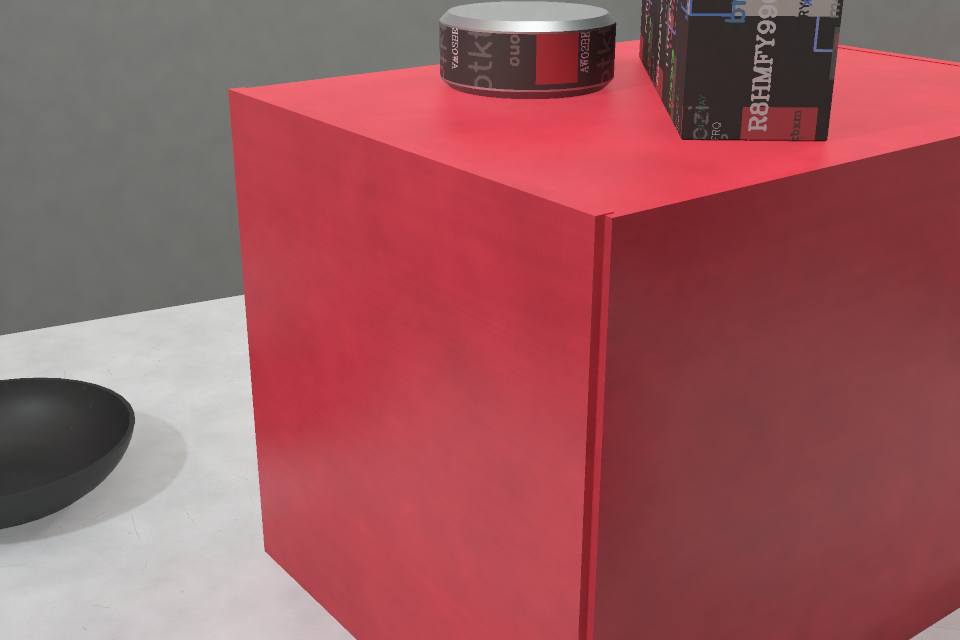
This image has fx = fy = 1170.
### the surface at x=593, y=440 or the can at x=527, y=49 nearer to camera
The surface at x=593, y=440.

### the surface at x=793, y=549 or the surface at x=729, y=226 nearer to camera
The surface at x=729, y=226.

### the surface at x=757, y=454 or the surface at x=240, y=365 nearer to camera
The surface at x=757, y=454.

### the surface at x=895, y=97 or the surface at x=193, y=250 nearer to camera
The surface at x=895, y=97.

### Distance of the can at x=527, y=49 relative to the surface at x=757, y=454? No need to be exact.
208 millimeters.

